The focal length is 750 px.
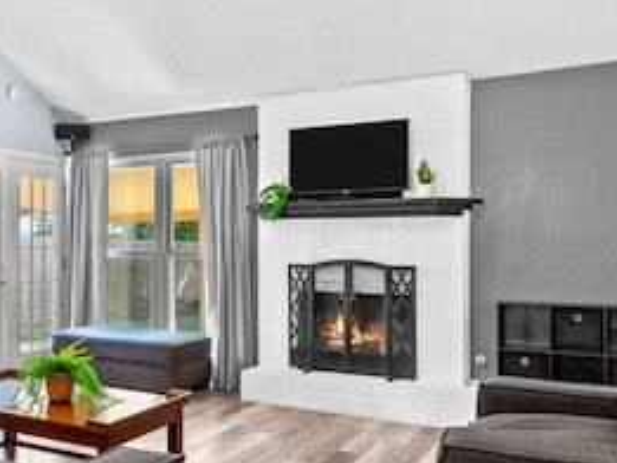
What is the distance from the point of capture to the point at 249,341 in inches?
249

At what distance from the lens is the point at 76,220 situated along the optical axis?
6931mm

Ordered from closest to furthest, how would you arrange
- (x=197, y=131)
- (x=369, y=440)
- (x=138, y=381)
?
(x=369, y=440) → (x=138, y=381) → (x=197, y=131)

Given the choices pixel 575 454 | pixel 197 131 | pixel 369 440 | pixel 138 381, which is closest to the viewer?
pixel 575 454

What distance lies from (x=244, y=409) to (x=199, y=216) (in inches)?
77.5

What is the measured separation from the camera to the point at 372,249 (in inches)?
230

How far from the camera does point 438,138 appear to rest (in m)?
5.74

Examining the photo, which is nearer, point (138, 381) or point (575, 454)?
point (575, 454)

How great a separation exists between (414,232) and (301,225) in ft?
2.85

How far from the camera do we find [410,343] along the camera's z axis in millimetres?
5637

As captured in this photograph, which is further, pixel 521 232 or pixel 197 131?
pixel 197 131

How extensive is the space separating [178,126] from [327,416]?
2954 mm

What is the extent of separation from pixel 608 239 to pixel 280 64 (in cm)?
254

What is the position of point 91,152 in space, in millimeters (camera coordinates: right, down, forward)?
(-2047, -753, 6938)

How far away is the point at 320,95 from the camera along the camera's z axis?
609 centimetres

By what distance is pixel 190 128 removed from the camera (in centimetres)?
676

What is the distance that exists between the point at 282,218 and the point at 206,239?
2.68 feet

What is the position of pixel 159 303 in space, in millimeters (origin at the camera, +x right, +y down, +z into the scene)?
(-1372, 663, 6810)

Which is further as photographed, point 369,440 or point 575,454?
point 369,440

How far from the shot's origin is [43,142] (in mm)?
6786

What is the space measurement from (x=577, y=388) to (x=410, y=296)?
2.39 metres

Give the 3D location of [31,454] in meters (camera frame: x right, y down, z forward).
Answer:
(-1.47, 1.19, 3.76)

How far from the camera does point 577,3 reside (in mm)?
5068
